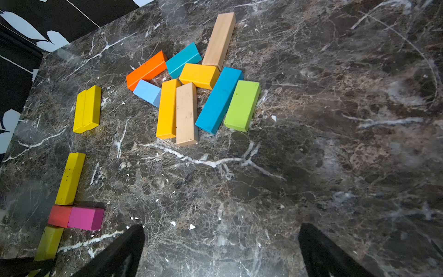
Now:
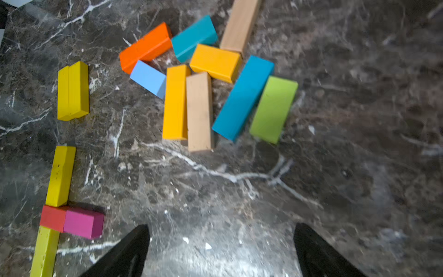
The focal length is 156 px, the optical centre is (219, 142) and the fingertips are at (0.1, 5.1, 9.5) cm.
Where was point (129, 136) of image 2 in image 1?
[130, 140]
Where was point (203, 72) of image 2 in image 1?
[189, 83]
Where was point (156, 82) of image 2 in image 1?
[153, 94]
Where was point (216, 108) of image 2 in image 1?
[200, 110]
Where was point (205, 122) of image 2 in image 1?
[189, 119]
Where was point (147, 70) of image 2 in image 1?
[146, 85]
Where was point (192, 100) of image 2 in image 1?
[180, 104]
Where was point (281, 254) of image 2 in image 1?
[253, 225]
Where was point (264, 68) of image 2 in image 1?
[235, 75]
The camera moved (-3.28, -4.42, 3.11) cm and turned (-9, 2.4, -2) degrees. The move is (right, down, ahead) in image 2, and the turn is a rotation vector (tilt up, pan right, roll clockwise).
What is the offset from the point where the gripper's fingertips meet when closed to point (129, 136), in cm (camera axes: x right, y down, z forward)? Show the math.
Match in image 1: (130, 140)
Lens distortion: small
With the camera's turn undone = (130, 140) rotated by (9, -2.4, 2) degrees = (120, 111)
Disparity in y = 111 - 136 = -25 px
Pixels from centre = 111 - 142 = -31 px
Depth = (focal length · move down - pixels from centre · move ahead) / disparity = (156 · (-4.42) - (-31) · 3.11) / (-25) = (-689.52 - (-96.41)) / (-25) = -593.11 / (-25) = 23.7 cm
Right of the camera = (x - centre x) · depth / focal length = (129 - 219) · 23.7 / 156 = -13.7 cm
Down from the camera = (y - centre y) · depth / focal length = (136 - 142) · 23.7 / 156 = -0.9 cm
From the fingertips = (right, down, depth) - fingertips = (-13.7, -0.9, 23.7) - (0.1, 5.1, 9.5) = (-13.8, -6.0, 14.2) cm
If I closed now, would that point be between the fingertips? no
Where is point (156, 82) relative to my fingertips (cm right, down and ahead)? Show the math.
Match in image 1: (153, 94)
Lens distortion: small
With the camera's turn undone = (153, 94) rotated by (9, -2.4, 2) degrees = (143, 62)
Disparity in y = 62 - 82 = -20 px
Pixels from centre = 62 - 142 = -80 px
Depth = (focal length · move down - pixels from centre · move ahead) / disparity = (156 · (-4.42) - (-80) · 3.11) / (-20) = (-689.52 - (-248.8)) / (-20) = -440.72 / (-20) = 22.0 cm
Right of the camera ≈ -9.0 cm
Down from the camera ≈ -7.9 cm
From the fingertips = (right, down, depth) - fingertips = (-9.0, -7.9, 22.0) - (0.1, 5.1, 9.5) = (-9.1, -13.0, 12.5) cm
If I closed now, would that point be between the fingertips? no
